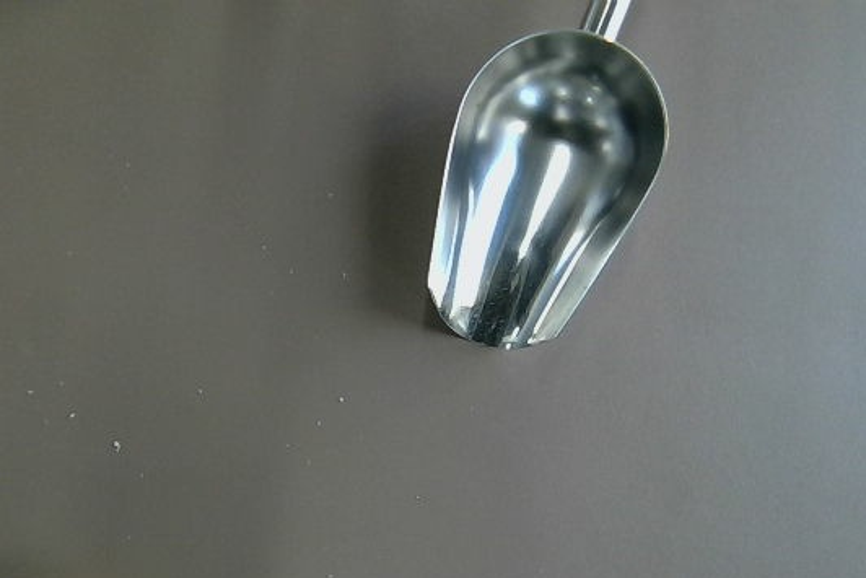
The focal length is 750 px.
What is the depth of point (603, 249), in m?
0.360
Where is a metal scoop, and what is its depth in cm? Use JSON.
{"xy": [560, 131], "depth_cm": 37.0}
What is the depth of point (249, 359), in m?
0.378
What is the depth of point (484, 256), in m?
0.371
